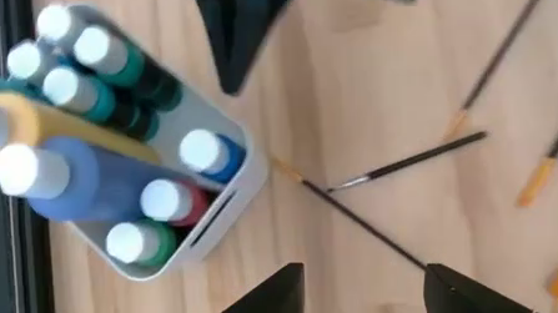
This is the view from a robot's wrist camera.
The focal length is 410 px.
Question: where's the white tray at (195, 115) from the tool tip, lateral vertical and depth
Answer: 13.4 centimeters to the left, then 1.5 centimeters up, then 28.0 centimeters forward

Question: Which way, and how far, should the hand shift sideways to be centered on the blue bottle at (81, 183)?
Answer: 15.2 centimeters to the left

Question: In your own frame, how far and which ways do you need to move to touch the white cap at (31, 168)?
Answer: 16.4 centimeters to the left, then 0.7 centimeters up, then 10.4 centimeters forward

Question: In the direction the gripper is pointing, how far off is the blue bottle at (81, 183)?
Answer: about 12.4 centimeters

